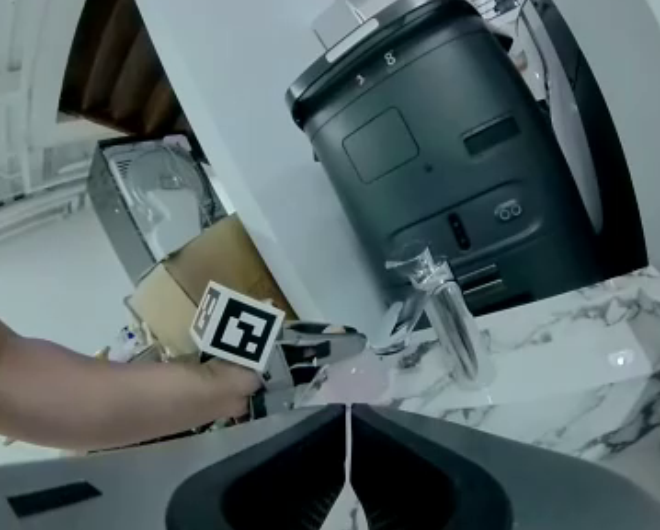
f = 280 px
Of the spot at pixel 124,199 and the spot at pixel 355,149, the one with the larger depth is the spot at pixel 124,199.
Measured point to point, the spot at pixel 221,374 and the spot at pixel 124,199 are 1469 mm apart.
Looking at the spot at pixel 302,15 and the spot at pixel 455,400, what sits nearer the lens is the spot at pixel 455,400.
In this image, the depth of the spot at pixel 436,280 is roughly 254 mm.
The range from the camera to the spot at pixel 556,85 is 592 mm.
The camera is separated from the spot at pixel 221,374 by 273 mm.
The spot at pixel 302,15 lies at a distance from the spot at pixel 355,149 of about 1507 mm.
